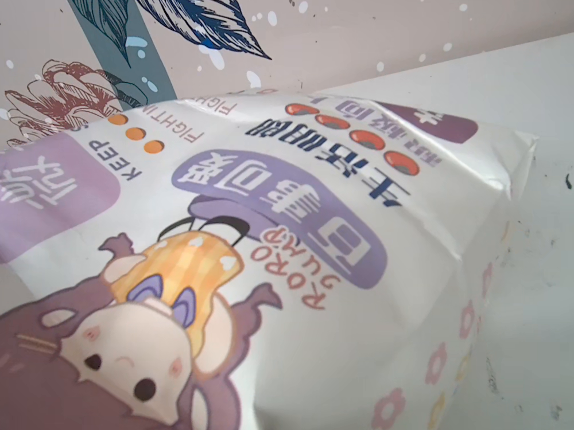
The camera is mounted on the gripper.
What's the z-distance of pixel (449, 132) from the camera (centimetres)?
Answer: Approx. 19.9 centimetres.
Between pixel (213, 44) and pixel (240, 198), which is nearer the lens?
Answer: Pixel (240, 198).
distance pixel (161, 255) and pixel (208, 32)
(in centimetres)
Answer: Approx. 43.9 centimetres.
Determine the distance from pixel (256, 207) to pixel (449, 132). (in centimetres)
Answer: Approx. 11.4 centimetres.
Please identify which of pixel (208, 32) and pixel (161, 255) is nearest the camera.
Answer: Pixel (161, 255).
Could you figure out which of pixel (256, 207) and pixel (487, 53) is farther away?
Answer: Pixel (487, 53).
